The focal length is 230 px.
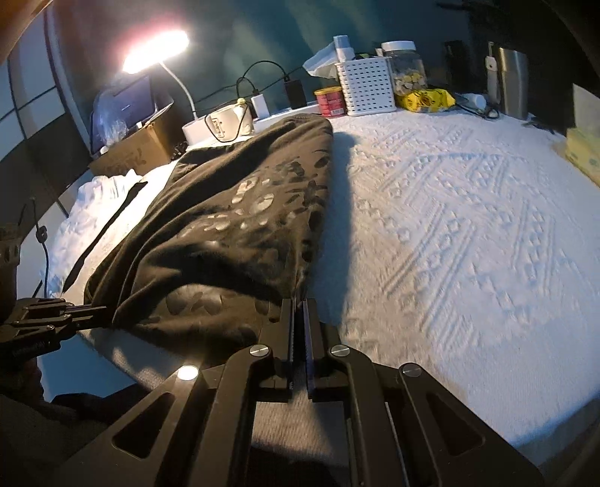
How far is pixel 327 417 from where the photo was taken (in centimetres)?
8.7

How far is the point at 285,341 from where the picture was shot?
0.08 meters

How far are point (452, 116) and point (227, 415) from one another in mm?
471

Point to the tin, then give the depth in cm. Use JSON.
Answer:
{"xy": [330, 100], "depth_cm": 39.2}

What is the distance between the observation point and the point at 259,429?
0.09 meters

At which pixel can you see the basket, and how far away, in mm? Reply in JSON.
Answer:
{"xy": [369, 86], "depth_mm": 341}

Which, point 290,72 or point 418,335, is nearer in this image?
point 418,335

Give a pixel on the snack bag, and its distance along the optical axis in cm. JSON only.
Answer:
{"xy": [425, 100], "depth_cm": 31.0}

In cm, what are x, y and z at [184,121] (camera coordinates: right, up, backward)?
(-32.6, 36.6, -54.8)

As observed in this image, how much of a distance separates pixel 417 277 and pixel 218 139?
21.68 inches

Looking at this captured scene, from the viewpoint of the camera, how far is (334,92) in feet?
1.25

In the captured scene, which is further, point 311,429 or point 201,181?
point 201,181

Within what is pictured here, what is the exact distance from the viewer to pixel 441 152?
216 millimetres

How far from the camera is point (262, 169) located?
25.8 cm

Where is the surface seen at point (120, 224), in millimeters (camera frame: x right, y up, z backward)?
(-329, 42, -343)

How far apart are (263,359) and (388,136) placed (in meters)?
0.32

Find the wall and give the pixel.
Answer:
(240,33)

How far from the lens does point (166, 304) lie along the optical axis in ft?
0.47

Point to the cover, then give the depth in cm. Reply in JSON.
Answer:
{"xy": [468, 224], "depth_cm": 13.7}

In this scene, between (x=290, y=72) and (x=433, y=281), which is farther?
(x=290, y=72)

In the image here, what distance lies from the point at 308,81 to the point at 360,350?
53.9 centimetres

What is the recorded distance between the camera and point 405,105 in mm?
353
